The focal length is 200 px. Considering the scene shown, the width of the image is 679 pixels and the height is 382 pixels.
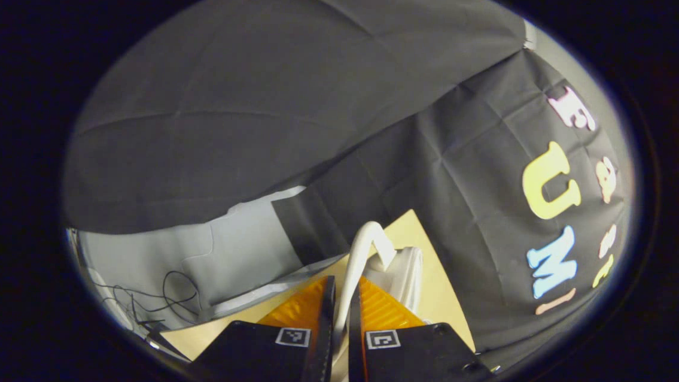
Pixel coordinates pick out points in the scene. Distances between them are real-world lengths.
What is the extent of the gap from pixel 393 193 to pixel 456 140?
1.507ft

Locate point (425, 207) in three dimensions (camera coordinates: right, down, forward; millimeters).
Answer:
(424, 91, 880)

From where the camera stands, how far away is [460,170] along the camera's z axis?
77.6cm

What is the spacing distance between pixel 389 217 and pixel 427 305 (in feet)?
1.864

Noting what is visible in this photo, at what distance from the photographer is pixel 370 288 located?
0.117m

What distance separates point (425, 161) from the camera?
2.875 feet

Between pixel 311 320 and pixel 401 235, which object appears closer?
pixel 311 320

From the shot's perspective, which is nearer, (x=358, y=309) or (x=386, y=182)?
(x=358, y=309)

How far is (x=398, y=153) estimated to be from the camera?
96.5cm

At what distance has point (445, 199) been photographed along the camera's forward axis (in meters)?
0.819

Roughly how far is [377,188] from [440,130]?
1.619ft

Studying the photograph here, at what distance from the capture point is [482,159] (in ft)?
2.319

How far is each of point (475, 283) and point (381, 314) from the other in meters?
1.003

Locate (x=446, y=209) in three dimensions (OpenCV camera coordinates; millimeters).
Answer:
(515, 98, 816)

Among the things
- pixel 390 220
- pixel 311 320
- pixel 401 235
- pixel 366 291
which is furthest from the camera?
pixel 390 220

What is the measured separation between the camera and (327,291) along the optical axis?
4.46 inches

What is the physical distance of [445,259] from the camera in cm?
80.5

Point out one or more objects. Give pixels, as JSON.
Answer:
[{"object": "white handle", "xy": [362, 252]}]
